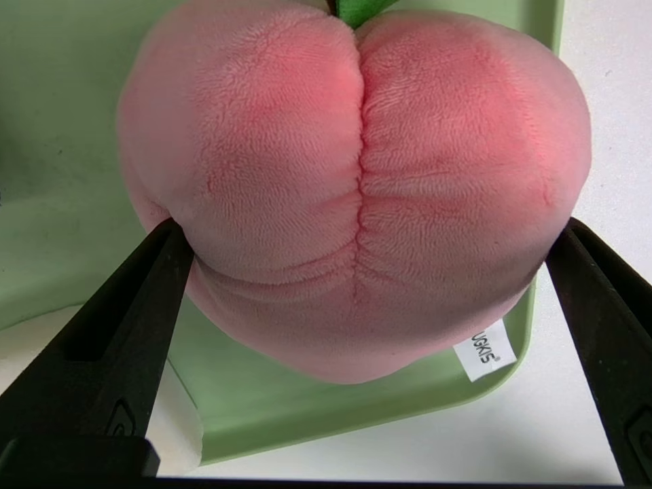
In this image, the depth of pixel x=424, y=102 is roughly 0.084 m.
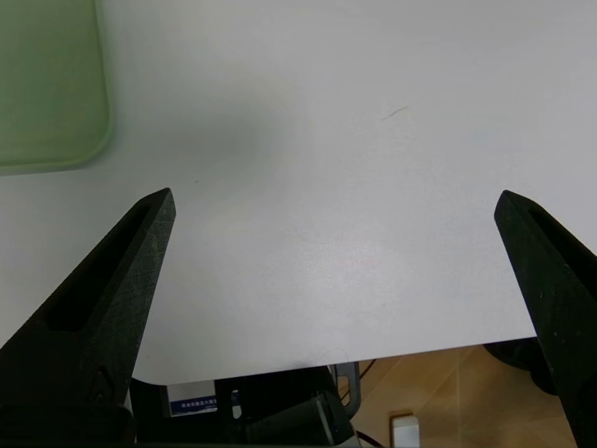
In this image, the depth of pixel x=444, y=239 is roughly 0.331 m.
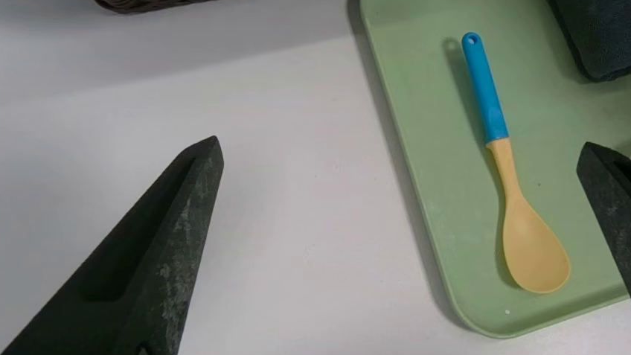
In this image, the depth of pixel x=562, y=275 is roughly 0.294 m.
